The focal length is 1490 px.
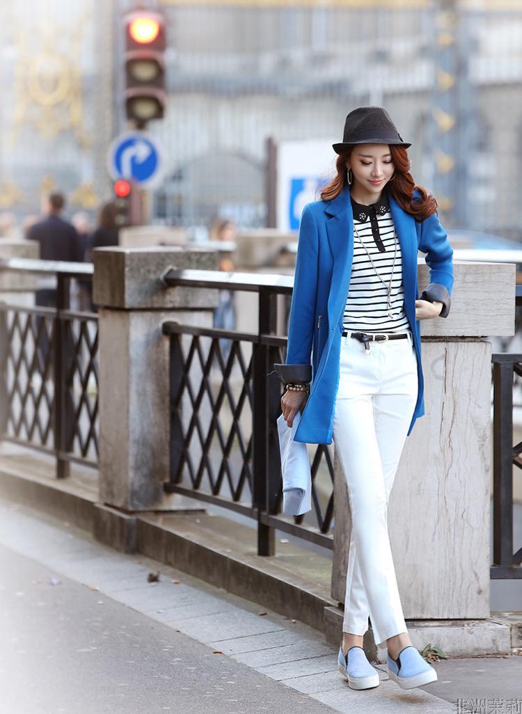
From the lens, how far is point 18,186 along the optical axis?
2930cm

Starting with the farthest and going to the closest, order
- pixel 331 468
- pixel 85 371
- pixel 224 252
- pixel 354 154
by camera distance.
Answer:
pixel 224 252 → pixel 85 371 → pixel 331 468 → pixel 354 154

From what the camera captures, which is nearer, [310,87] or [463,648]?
[463,648]

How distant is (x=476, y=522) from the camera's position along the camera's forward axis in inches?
203

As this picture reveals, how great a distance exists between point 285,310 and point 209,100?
2000cm

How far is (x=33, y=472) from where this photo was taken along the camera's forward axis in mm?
8727

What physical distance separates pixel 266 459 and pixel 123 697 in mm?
1698

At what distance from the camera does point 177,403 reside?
7.15 metres

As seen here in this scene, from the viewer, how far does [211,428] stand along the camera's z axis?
6746mm

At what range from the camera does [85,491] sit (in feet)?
26.2

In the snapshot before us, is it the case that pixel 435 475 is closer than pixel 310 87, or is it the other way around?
pixel 435 475

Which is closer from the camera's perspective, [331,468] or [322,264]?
[322,264]

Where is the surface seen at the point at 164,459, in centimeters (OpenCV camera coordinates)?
(-47, 50, 724)

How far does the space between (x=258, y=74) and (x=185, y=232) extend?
8.47 metres

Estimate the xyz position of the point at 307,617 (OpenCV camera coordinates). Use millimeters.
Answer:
(177, 996, 5684)

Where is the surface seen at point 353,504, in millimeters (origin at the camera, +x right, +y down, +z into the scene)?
(291, 466, 4688)

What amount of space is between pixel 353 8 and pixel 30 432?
29.0m

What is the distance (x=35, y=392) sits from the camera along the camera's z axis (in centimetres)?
953

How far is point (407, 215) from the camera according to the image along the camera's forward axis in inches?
185

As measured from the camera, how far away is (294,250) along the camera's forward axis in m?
13.4

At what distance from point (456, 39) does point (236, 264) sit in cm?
1648

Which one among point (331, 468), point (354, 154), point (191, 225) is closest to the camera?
point (354, 154)

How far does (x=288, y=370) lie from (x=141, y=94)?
389 inches
